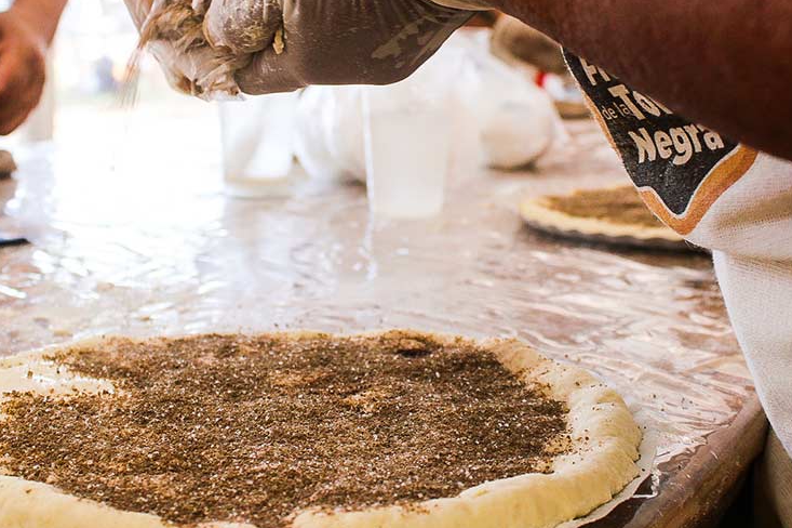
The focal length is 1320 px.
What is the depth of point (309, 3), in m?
0.53
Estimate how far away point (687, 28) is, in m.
0.39
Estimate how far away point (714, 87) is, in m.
0.39
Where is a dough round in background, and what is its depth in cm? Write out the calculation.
Location: (601, 219)
Endpoints: (519, 205), (697, 248)
Size in pixels = sqrt((697 - 519)^2 + (248 - 205)^2) = 183 px
True size ≈ 14.1 cm
Distance = focal length * true size / size in pixels = 1320 * 14.1 / 183 = 101.7 cm
